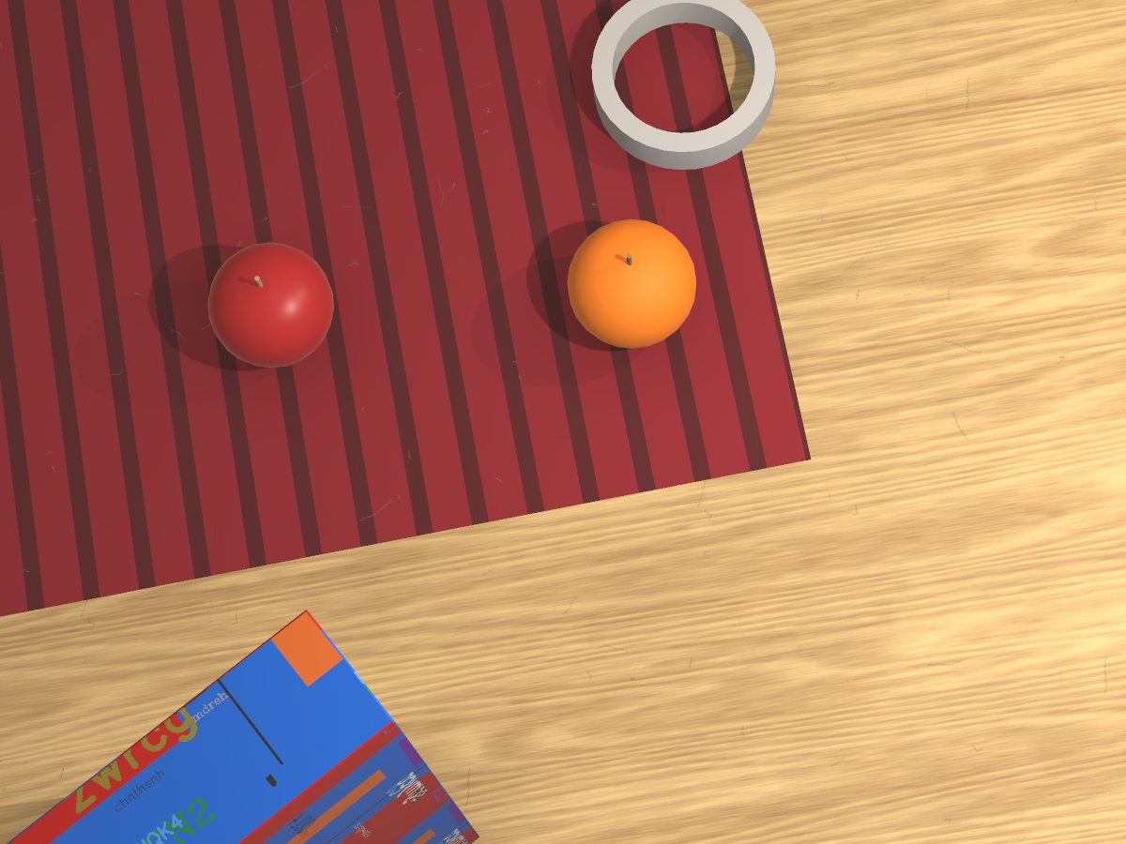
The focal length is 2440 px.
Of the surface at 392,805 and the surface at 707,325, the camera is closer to the surface at 392,805.
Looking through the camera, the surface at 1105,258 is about 127 cm away.
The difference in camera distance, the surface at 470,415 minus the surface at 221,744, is 38 cm.
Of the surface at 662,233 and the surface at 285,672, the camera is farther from the surface at 662,233.
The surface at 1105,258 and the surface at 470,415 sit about 34 cm from each other.
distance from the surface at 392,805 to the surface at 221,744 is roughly 13 cm
